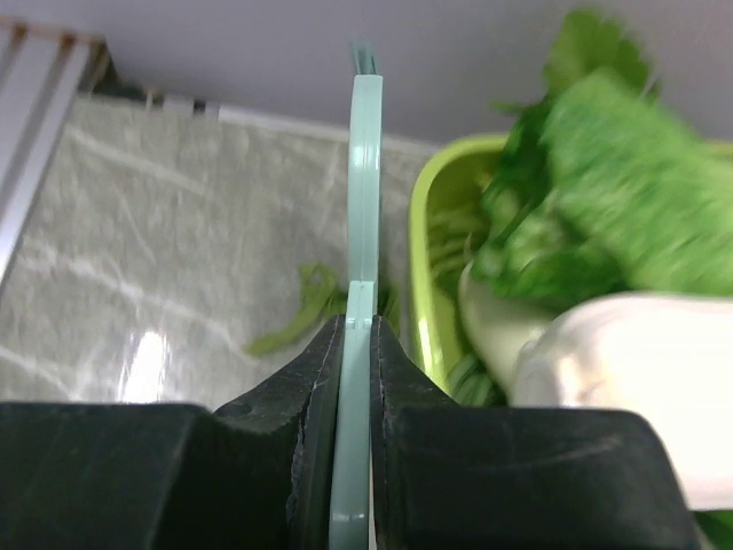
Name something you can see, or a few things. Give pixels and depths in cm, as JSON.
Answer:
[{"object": "vegetable scrap", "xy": [300, 309], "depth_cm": 27.8}]

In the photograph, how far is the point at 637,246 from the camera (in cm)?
17.0

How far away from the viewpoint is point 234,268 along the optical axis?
28.4cm

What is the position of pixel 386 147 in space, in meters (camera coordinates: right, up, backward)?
(0.009, 0.100, -0.359)

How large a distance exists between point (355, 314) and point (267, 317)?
0.517 ft

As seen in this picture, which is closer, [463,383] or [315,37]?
[463,383]

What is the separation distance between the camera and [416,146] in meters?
0.37

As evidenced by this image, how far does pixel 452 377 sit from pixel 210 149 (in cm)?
22.5

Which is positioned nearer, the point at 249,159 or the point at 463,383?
the point at 463,383

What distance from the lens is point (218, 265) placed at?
0.927 feet

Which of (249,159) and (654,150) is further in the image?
(249,159)

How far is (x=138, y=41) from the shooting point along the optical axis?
312 mm

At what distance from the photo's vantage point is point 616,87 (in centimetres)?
21.8

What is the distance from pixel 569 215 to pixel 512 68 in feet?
0.64

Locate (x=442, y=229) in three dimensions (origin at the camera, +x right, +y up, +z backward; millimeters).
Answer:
(42, 27, -280)

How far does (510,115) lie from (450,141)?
0.05 m

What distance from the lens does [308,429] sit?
0.06 metres

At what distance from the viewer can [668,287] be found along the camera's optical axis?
0.561 feet
